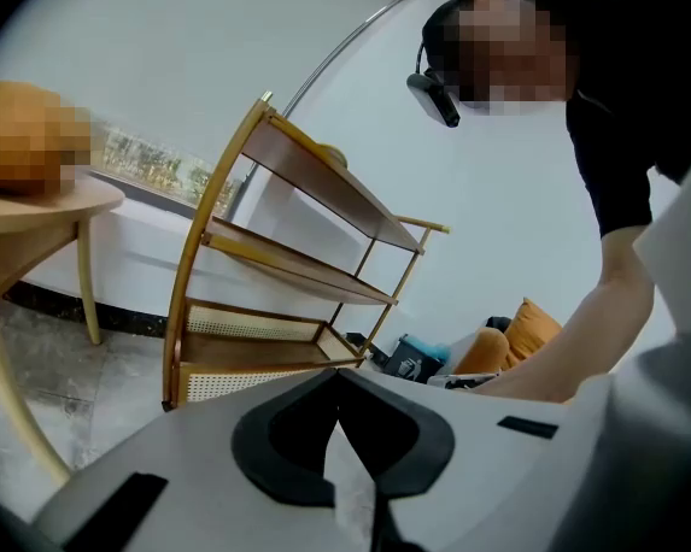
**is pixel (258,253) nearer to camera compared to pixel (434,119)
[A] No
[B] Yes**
[B]

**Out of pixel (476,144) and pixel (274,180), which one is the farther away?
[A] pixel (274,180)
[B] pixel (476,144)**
[B]

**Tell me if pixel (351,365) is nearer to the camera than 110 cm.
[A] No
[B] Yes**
[B]

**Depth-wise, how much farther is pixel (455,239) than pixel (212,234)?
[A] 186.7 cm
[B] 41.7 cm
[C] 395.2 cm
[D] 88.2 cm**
[D]

